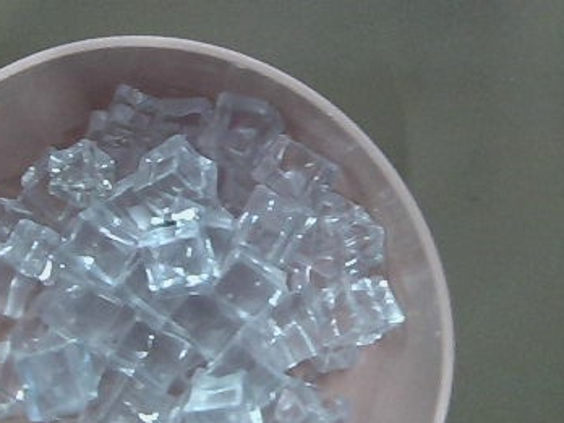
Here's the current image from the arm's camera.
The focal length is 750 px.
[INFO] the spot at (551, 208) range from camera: 33.0 cm
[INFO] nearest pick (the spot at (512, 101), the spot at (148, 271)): The spot at (148, 271)
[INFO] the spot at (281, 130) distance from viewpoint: 27.8 cm
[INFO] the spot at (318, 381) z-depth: 30.3 cm
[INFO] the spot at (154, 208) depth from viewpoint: 28.1 cm
